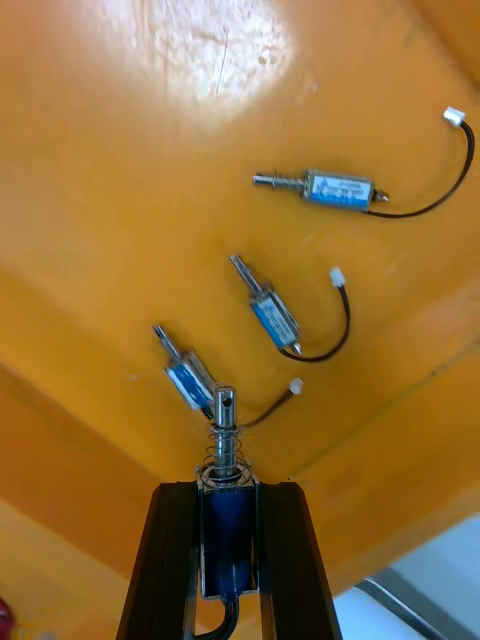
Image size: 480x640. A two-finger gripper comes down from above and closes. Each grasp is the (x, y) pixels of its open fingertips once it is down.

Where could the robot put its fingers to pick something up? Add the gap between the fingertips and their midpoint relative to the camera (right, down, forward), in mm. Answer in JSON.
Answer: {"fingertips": [[300, 222], [319, 143]], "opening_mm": 36, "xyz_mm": [37, -59, 183]}

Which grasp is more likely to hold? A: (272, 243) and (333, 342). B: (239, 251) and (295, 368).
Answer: B

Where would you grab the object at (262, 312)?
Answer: [[237, 318], [297, 281]]

